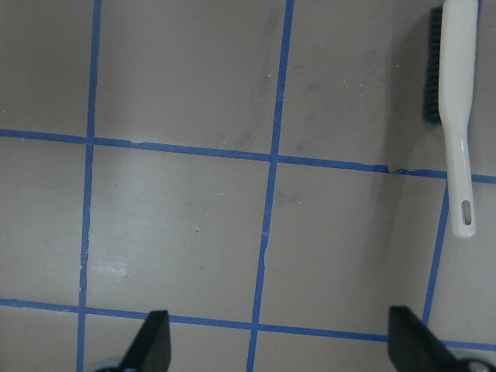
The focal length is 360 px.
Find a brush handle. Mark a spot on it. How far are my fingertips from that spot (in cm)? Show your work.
Where the fingertips would meet: at (276, 316), depth ≈ 16.0 cm
Brush handle: at (462, 216), depth ≈ 39.9 cm
Ahead = object depth − fingertip depth = 39.9 − 16.0 = 23.9 cm
Right of the fingertips ≈ 22.5 cm
Down from the fingertips ≈ -2.5 cm
Straight-line distance = √(ahead² + right² + down²) = √(23.9² + 22.5² + (-2.5)²) = 32.9 cm
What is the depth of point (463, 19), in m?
0.404
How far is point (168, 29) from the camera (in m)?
0.456
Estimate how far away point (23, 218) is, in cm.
49.1
